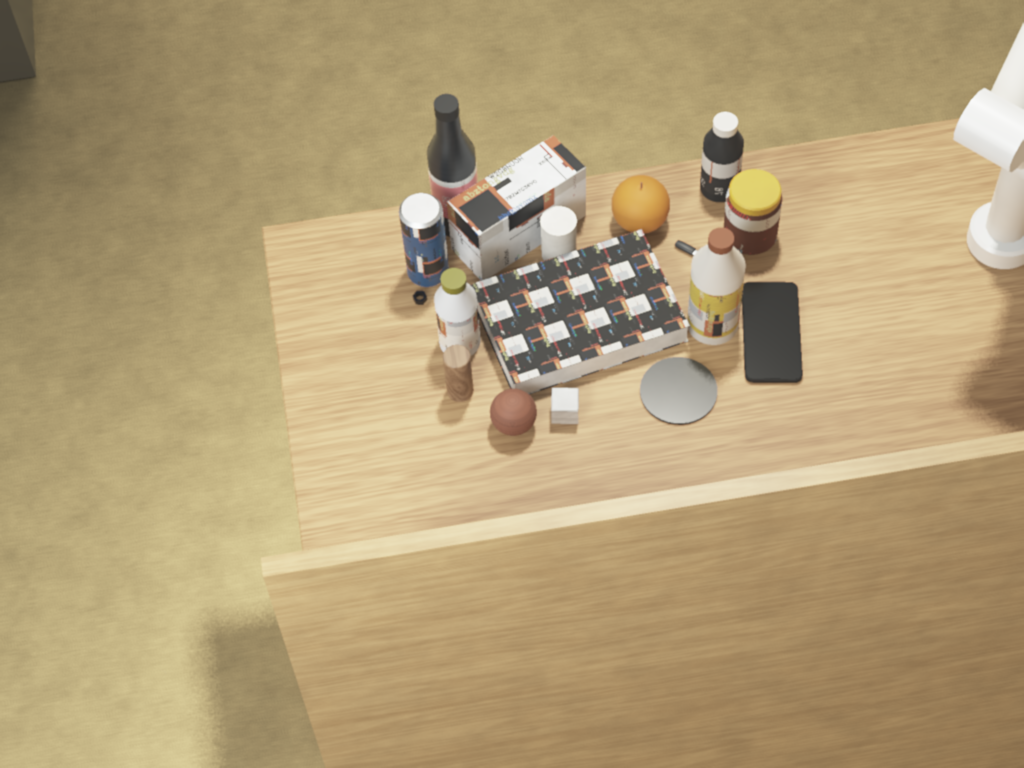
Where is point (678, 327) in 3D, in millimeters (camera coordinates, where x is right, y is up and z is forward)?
(203, 69, 2368)

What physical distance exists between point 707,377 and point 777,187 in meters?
0.252

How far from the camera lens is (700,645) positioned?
2102 mm

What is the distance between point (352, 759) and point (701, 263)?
27.62 inches

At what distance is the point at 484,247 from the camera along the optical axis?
94.45 inches

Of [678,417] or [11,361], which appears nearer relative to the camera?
[678,417]

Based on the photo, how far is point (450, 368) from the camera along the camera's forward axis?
2.301 m

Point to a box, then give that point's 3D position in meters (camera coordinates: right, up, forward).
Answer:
(514, 207), at (0.003, 0.217, 2.390)

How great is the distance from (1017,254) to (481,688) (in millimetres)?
878

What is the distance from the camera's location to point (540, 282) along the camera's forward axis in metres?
2.410

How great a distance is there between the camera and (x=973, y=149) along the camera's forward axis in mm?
2126

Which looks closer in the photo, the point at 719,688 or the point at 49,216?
the point at 719,688

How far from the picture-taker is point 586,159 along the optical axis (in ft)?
11.546

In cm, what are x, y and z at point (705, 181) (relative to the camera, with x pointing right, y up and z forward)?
(24.7, 25.9, 248.7)

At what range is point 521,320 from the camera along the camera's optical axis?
2381 mm

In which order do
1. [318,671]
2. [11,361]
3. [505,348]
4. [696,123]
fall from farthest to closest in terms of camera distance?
[696,123] → [11,361] → [505,348] → [318,671]

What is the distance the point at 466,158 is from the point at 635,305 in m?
0.274

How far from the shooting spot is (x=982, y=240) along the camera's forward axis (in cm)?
242.1
